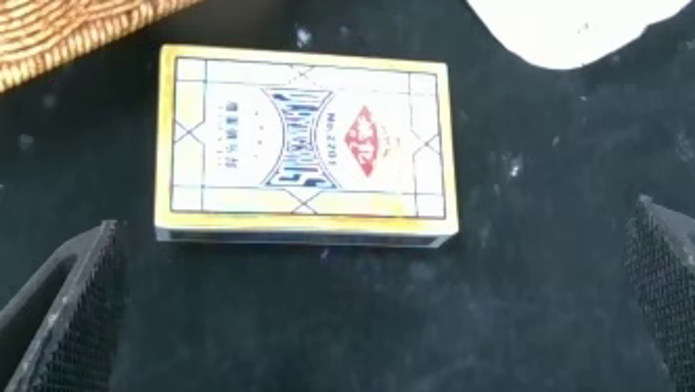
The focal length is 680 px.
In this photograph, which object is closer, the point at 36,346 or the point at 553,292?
the point at 36,346

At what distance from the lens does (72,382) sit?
3.43 inches

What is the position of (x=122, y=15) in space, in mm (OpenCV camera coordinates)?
(-75, -60, 229)

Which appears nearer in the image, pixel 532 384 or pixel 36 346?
pixel 36 346

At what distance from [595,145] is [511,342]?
0.273 feet

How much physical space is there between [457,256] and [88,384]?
0.524 feet

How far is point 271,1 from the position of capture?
0.253 m

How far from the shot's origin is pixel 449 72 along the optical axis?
258 millimetres

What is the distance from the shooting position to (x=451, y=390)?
0.717ft

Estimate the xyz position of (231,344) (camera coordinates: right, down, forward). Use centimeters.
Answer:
(-3.7, 4.7, 21.1)

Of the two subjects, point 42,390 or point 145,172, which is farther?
point 145,172

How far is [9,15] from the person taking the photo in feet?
0.638

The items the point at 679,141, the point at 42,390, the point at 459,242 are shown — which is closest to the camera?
the point at 42,390

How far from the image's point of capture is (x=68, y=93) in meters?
0.228

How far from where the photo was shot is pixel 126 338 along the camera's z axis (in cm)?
20.6

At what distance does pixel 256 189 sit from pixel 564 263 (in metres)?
0.112

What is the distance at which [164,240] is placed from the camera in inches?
8.40

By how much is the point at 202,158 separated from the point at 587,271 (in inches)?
5.47

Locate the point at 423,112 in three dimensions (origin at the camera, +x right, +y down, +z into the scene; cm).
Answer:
(2.5, -2.7, 23.0)

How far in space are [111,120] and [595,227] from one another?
174mm

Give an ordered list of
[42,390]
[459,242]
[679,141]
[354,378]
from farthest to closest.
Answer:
[679,141] → [459,242] → [354,378] → [42,390]

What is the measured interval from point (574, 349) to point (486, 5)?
12.9 centimetres

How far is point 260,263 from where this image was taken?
22.1 cm
